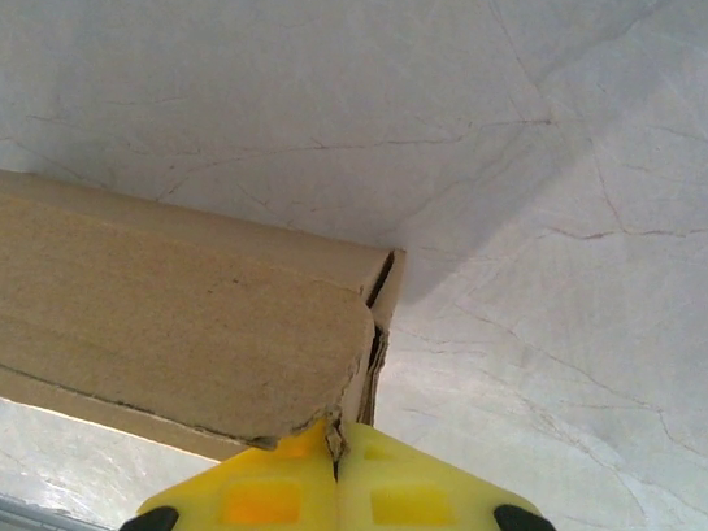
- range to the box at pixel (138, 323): 10.2 cm
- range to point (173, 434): 8.3 cm
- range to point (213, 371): 9.3 cm
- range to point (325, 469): 7.4 cm
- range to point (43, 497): 31.7 cm
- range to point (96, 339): 9.7 cm
